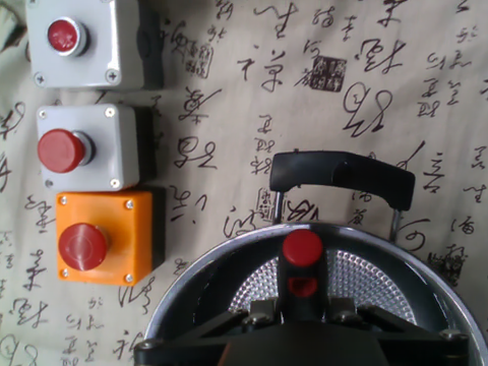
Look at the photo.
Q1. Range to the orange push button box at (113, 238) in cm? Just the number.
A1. 39.6

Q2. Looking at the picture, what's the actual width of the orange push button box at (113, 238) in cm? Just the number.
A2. 8.7

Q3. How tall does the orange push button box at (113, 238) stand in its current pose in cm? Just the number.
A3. 8.5

